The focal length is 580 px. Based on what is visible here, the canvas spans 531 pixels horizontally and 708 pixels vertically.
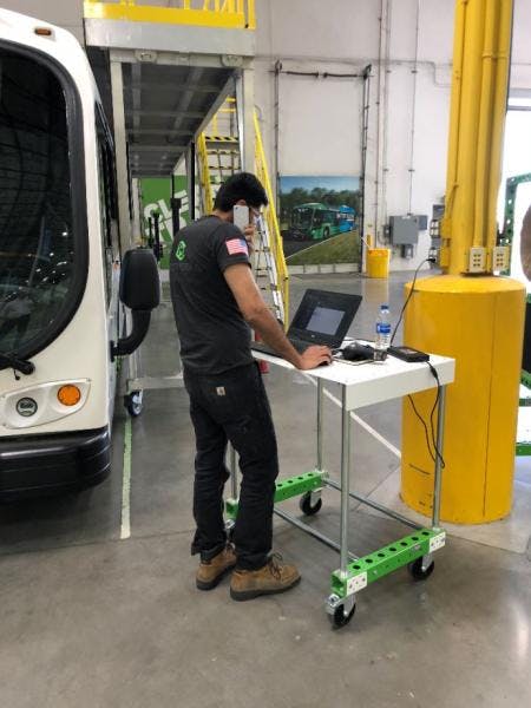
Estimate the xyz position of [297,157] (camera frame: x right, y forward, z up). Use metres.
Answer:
(0.95, 16.92, 5.74)

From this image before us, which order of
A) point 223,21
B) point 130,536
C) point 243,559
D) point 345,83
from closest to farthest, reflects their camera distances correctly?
point 243,559, point 130,536, point 223,21, point 345,83

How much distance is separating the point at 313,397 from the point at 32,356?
366 cm

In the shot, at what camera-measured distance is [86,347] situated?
2.82 meters

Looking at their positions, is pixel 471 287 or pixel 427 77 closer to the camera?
pixel 471 287

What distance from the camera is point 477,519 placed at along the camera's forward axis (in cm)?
333

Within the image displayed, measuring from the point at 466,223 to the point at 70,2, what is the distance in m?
14.1

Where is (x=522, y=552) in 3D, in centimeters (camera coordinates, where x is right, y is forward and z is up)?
(135, 306, -105)

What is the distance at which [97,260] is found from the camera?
2.82 meters

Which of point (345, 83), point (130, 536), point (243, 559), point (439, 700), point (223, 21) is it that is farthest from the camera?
point (345, 83)

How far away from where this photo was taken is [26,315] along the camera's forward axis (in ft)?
9.25

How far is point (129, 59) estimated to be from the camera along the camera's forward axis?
388cm

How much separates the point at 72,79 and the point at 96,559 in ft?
7.87

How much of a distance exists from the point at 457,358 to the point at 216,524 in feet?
5.12

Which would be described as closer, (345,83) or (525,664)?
(525,664)

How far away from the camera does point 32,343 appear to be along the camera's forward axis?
2.76m

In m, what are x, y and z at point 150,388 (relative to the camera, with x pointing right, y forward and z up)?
(-1.25, 6.28, -0.38)

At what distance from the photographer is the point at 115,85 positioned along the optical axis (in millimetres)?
3941

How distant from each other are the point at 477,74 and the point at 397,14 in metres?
15.9

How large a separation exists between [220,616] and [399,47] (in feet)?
58.8

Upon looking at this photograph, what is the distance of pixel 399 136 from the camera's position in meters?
17.5

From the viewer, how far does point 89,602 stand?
2717mm
